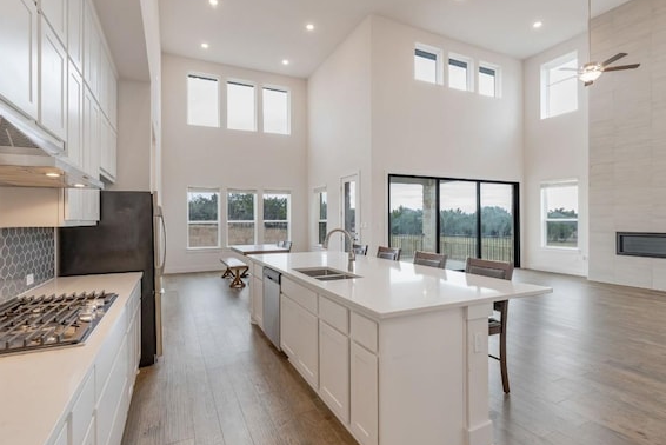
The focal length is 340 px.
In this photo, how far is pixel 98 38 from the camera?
2598 millimetres

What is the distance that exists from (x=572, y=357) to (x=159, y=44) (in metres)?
8.07

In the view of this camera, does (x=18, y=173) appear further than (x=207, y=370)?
No

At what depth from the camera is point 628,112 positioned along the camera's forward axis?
6497mm

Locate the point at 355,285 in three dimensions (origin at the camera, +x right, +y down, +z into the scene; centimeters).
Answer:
(15, 43, 231)

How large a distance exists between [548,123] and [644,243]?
3385mm

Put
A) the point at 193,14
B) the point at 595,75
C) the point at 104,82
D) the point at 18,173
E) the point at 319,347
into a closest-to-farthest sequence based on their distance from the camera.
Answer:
the point at 18,173 < the point at 319,347 < the point at 104,82 < the point at 595,75 < the point at 193,14

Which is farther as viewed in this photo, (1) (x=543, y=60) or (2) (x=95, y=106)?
(1) (x=543, y=60)

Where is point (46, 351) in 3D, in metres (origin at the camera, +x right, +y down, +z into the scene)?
(-1.15, 0.52, 1.30)

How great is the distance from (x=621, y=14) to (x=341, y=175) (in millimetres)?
6111

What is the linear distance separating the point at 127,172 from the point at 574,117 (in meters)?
8.85

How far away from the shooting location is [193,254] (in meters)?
8.16

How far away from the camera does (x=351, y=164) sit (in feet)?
24.2

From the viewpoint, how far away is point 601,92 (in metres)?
6.84

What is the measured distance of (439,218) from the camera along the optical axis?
774 centimetres

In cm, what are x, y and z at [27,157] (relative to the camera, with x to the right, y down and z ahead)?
(-106, -23, 111)

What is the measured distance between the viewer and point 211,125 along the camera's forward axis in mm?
8390

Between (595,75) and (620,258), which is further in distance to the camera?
(620,258)

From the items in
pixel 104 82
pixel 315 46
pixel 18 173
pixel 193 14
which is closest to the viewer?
pixel 18 173

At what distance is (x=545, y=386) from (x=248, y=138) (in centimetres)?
799

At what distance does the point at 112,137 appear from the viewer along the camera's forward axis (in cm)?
317

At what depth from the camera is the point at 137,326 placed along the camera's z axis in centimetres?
274

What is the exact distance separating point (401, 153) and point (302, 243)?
3.83 m
